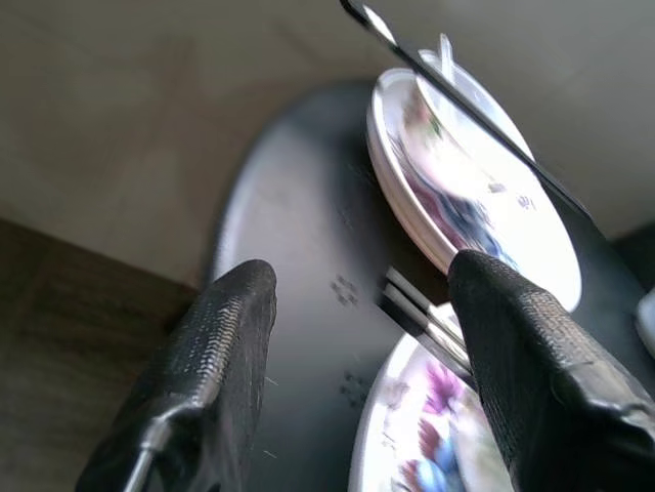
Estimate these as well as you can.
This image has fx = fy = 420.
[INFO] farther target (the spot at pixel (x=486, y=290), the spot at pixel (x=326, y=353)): The spot at pixel (x=326, y=353).
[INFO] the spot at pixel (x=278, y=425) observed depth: 17 cm.
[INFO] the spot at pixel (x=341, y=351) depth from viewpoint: 21 cm.
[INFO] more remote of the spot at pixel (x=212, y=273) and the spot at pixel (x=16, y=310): The spot at pixel (x=16, y=310).
